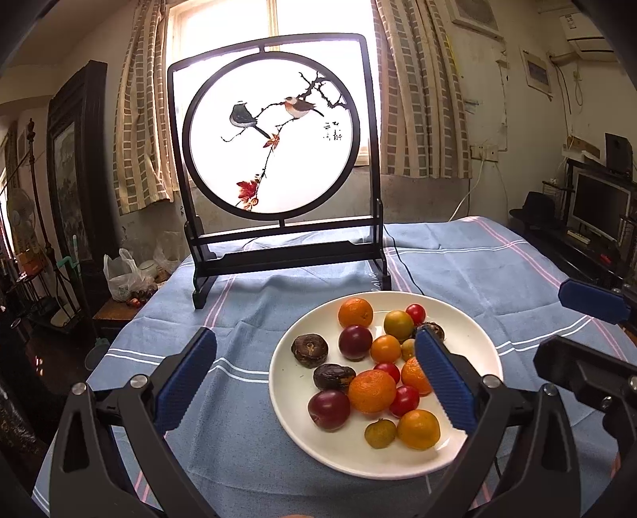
Which sits closer to the camera, the spot at (155, 316) or the spot at (490, 328), in this frame? -> Between the spot at (155, 316) and the spot at (490, 328), the one closer to the camera is the spot at (490, 328).
Camera-to-spot at (223, 309) range in millimeters? -> The camera sees the spot at (223, 309) at a depth of 386 millimeters.
Find the depth of the spot at (247, 70). In millimeters, please. -> Measured from the camera, the spot at (247, 70) is 299 millimeters away.
